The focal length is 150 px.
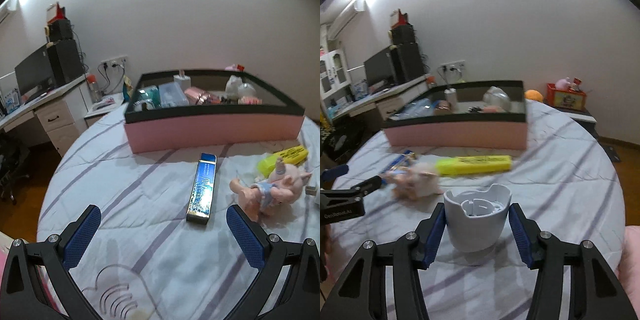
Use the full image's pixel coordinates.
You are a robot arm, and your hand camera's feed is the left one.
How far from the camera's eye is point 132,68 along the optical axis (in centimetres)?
110.9

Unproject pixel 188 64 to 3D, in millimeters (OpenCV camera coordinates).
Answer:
(237, -816, 1096)

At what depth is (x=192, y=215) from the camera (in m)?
0.115

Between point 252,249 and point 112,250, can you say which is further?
point 112,250

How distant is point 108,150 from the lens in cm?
20.6

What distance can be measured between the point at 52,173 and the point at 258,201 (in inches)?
64.56

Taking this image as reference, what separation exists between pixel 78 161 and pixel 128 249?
14.8 cm

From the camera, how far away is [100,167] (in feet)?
0.600

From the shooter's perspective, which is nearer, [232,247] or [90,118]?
[232,247]

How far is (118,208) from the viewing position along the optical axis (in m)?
0.137

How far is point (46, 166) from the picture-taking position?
133.6 centimetres

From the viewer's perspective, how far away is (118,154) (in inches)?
7.74

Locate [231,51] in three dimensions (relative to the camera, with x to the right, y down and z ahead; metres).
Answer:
(0.625, -0.967, 0.976)

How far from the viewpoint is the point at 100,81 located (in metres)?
1.152

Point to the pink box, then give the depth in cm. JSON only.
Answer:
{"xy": [213, 133], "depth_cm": 17.8}

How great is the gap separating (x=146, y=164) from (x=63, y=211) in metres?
0.114

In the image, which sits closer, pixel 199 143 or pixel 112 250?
pixel 112 250

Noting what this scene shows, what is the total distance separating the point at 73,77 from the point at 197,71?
1.045m
